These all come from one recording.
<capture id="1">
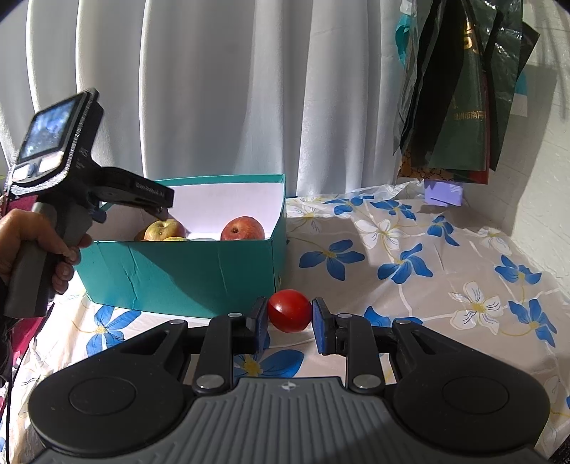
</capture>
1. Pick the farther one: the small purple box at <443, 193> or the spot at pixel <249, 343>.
The small purple box at <443, 193>.
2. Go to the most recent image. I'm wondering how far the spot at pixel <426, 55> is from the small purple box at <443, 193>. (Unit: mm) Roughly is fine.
About 241 mm.
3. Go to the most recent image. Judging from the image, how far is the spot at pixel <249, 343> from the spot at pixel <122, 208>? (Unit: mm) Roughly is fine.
About 422 mm.
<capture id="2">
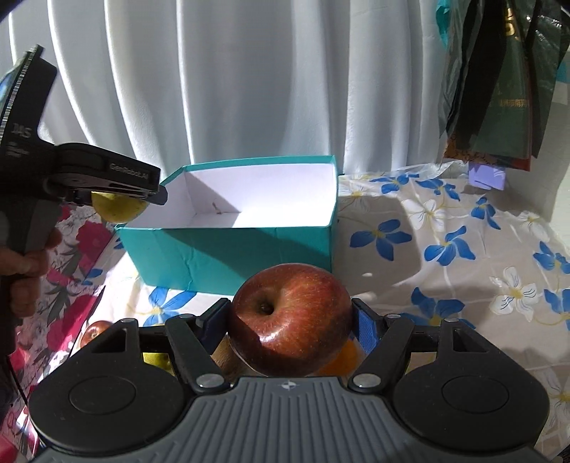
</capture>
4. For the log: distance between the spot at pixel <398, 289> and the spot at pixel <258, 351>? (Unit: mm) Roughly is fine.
About 257 mm.
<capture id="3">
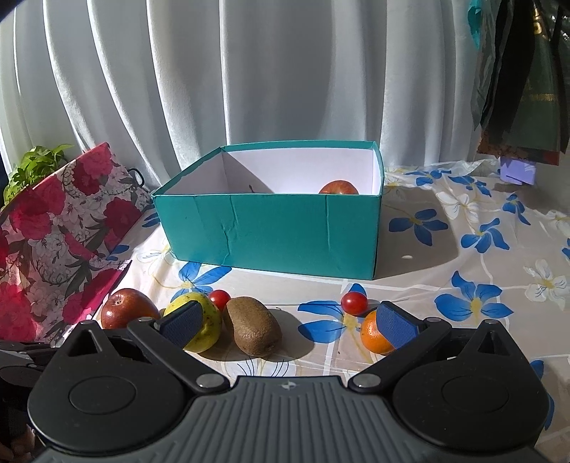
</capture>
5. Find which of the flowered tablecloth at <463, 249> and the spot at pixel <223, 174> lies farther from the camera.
The spot at pixel <223, 174>.
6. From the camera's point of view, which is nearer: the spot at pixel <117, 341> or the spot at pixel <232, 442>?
The spot at pixel <232, 442>.
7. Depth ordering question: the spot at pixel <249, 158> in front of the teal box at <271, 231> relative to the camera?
No.
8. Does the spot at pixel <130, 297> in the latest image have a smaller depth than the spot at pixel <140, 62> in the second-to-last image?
Yes.
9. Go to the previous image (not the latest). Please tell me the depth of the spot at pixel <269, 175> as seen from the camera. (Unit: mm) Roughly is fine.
About 450 mm.
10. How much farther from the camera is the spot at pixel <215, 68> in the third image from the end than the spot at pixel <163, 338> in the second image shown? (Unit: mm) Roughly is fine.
348 mm.
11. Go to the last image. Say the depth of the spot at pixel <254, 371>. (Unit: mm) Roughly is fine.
About 225 mm.
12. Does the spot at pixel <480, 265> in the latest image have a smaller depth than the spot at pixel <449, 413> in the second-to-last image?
No.
